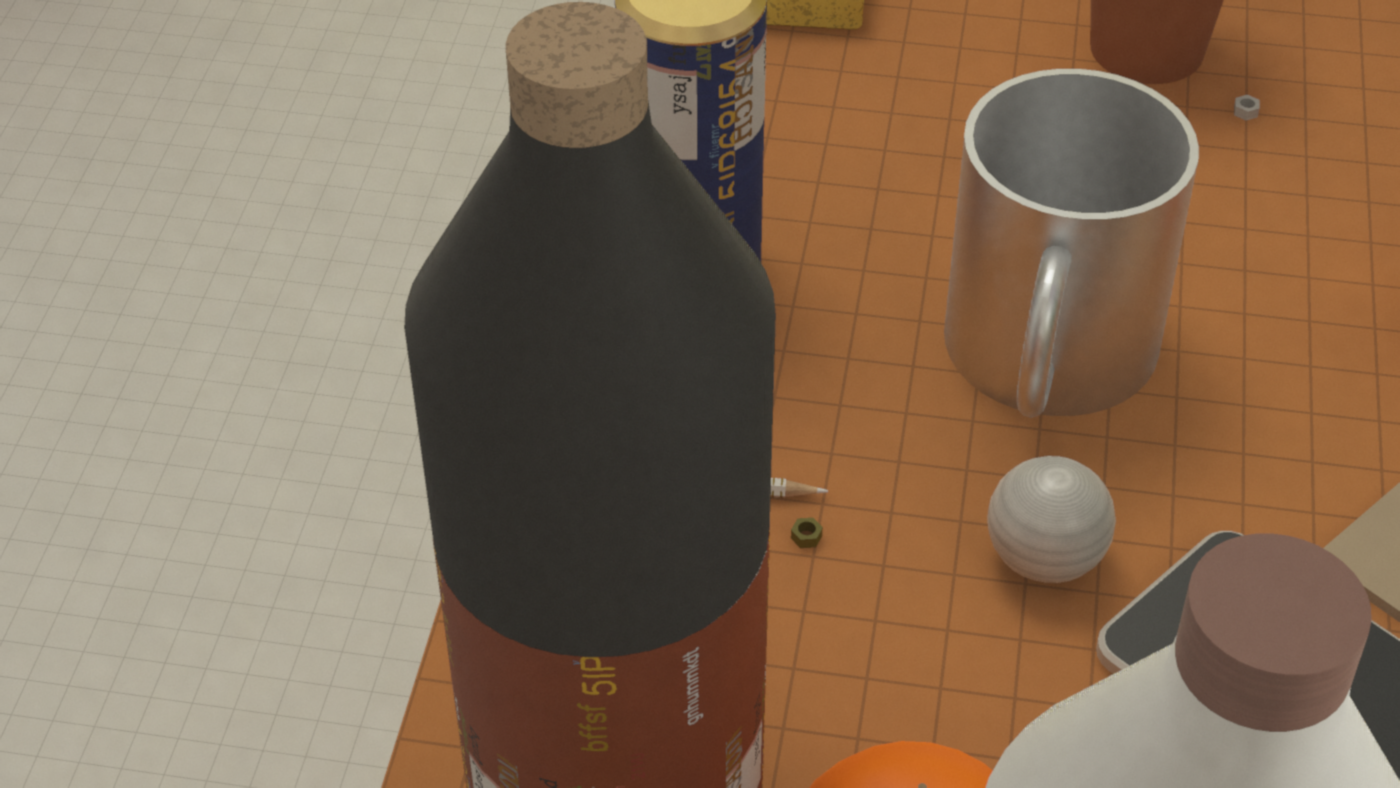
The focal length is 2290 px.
How much distance separates the camera from the mug located at 1067,254? A rough figure will do. Don't use digits.
seventy-eight centimetres
The nut located at 1246,107 vs the ball located at 1051,519: how much deeper into the scene is the first? A rough figure will do. Don't use digits.
twenty-one centimetres
Taking 100 centimetres as the threshold, is the spot at 450,209 beyond it from the camera?
yes
How far is the spot at 800,529 from me, looking through this camera? A rough figure will do. Don't use digits.
eighty centimetres
How far back from the lens is the spot at 1133,234? A rough figure will do. Don't use digits.
seventy-eight centimetres
